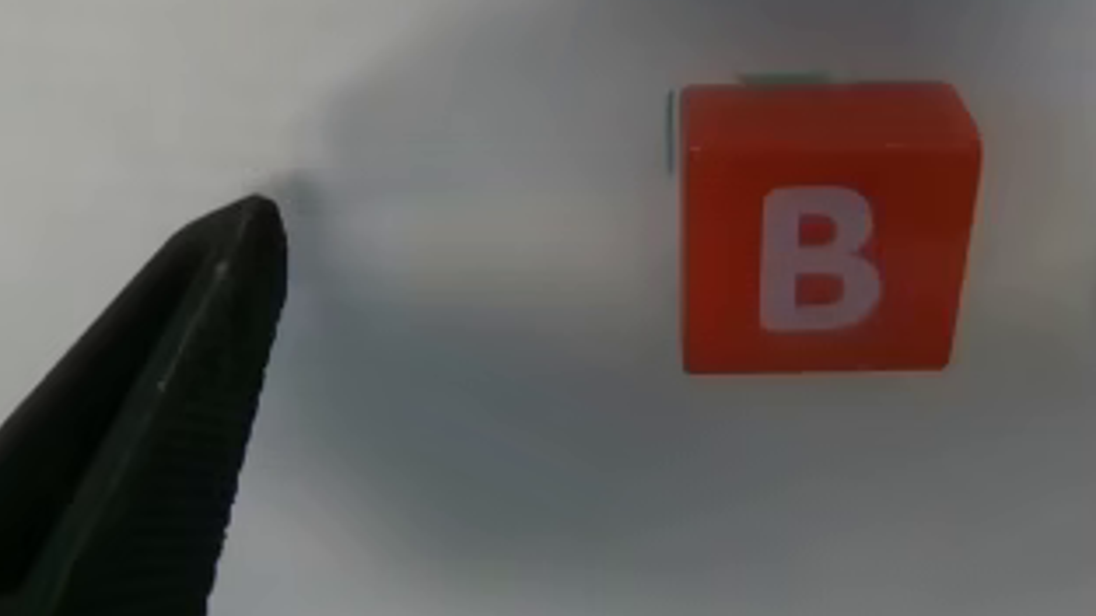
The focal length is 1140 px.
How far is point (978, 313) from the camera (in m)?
0.14
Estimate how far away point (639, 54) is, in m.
0.12
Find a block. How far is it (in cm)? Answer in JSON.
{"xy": [831, 169], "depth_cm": 11.2}
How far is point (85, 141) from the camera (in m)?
0.13
